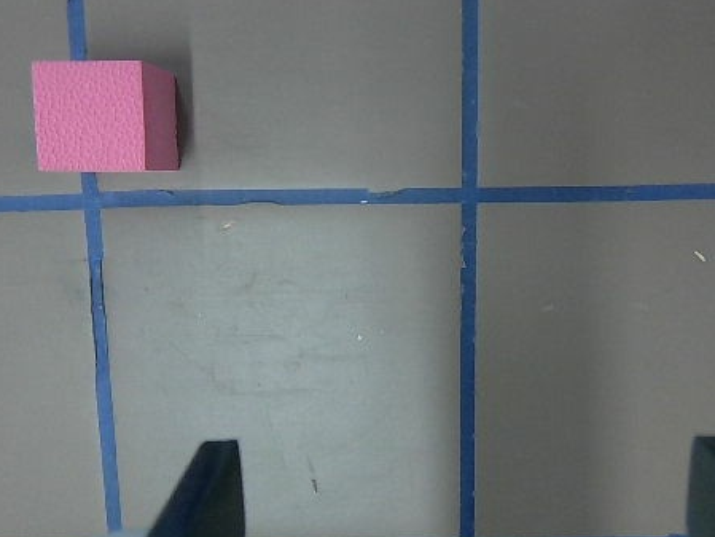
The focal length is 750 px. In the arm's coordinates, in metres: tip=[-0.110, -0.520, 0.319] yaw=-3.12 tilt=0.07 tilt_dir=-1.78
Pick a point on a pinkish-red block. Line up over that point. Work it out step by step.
Pinkish-red block: at (102, 113)
Going straight down, the gripper lands at: (433, 263)
Offset right in the picture ≈ -0.181 m
Offset up in the picture ≈ 0.094 m
Picture right, in the arm's axes = (cos(yaw), sin(yaw)) = (cos(-3.12), sin(-3.12)) = (-1.000, -0.022)
Picture up, in the arm's axes = (-sin(yaw), cos(yaw)) = (0.022, -1.000)
Move = offset right · picture right + offset up · picture up = -0.181 · (-1.000, -0.022) + 0.094 · (0.022, -1.000) = (0.183, -0.090) m
New position = tip + move = (-0.110, -0.520) + (0.183, -0.090) = (0.073, -0.610) m
Length of the move = √(0.183² + (-0.090)²) = 0.204 m
Lined up before the move (within 0.02 m)? 0.204 ≥ 0.02, so no
